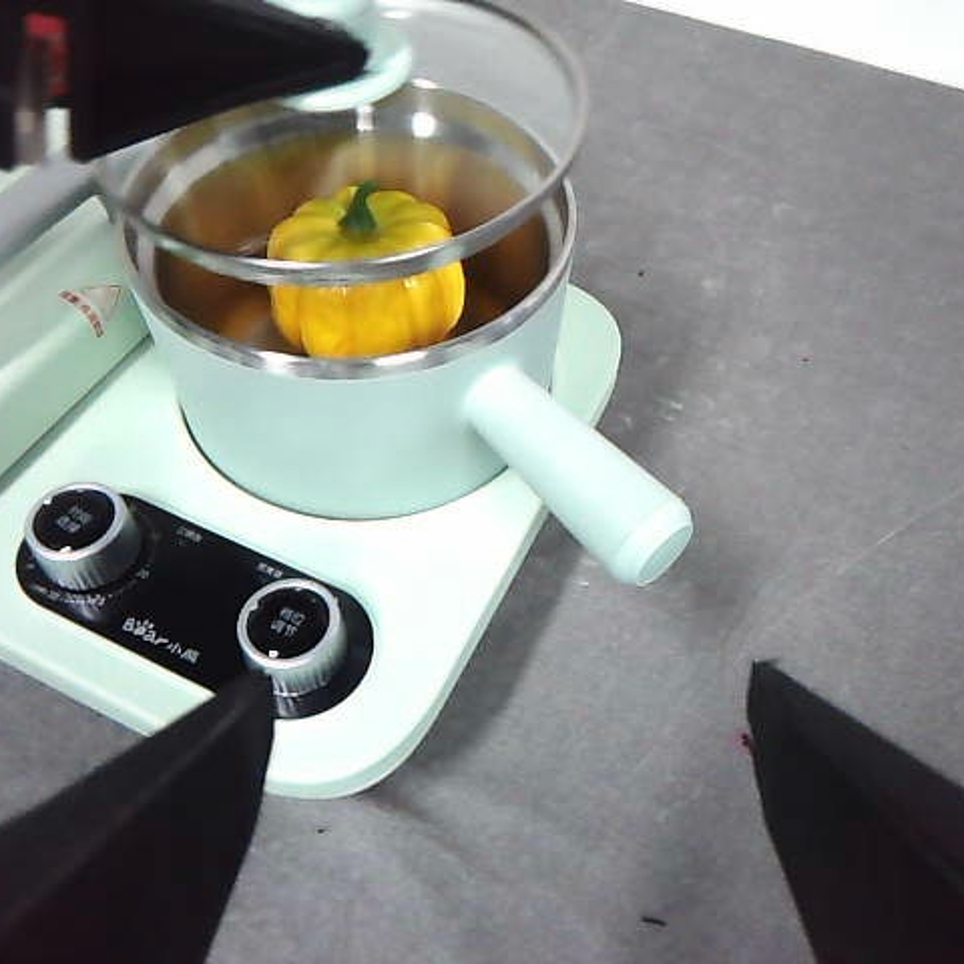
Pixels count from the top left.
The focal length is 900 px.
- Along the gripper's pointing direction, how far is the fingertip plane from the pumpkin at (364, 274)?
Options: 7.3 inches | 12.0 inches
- 7.3 inches
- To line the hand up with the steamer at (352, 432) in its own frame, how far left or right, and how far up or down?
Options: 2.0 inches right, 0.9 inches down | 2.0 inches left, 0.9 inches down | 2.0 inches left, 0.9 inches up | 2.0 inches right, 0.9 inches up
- 2.0 inches left, 0.9 inches down
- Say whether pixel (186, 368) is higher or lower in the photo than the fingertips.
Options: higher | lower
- higher
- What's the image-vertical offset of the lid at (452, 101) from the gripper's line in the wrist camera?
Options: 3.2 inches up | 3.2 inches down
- 3.2 inches up
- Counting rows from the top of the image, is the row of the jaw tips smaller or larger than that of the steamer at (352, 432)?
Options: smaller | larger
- larger
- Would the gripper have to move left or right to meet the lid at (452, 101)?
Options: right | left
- left
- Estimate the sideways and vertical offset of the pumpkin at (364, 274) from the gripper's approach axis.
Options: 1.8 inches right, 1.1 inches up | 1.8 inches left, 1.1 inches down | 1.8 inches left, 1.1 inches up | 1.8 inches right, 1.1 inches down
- 1.8 inches left, 1.1 inches up
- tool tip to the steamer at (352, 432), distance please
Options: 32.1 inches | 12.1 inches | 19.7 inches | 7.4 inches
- 7.4 inches
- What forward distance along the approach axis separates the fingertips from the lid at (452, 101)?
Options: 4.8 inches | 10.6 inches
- 10.6 inches
